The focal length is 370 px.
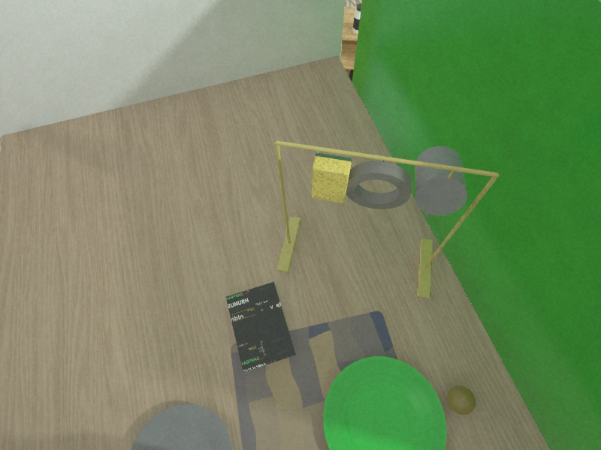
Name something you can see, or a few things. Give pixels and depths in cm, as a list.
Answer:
- mug (438, 184): 62.2 cm
- book (259, 327): 87.2 cm
- sponge (330, 177): 61.9 cm

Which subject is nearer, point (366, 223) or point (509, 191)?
point (509, 191)

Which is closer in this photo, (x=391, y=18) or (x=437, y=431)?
(x=437, y=431)

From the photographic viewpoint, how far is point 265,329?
2.853 ft

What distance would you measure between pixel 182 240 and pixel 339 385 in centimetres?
54.7

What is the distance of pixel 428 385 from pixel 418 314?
0.160 metres

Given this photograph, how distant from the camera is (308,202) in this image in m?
1.049

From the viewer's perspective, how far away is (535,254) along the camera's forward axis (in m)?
0.758

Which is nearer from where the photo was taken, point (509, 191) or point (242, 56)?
point (509, 191)

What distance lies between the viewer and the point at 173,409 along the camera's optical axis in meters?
0.797

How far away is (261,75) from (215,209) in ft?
1.797

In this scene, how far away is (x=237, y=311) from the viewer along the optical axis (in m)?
0.891

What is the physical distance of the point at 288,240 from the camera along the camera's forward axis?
960 millimetres

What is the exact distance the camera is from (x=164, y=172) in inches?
43.67

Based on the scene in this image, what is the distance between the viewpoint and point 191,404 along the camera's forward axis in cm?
80.0

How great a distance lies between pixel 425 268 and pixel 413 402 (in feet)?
1.035

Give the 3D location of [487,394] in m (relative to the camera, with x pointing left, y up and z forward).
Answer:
(-0.410, -0.374, 0.811)

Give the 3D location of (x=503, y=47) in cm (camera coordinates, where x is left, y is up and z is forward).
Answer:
(-37.7, 32.9, 68.5)
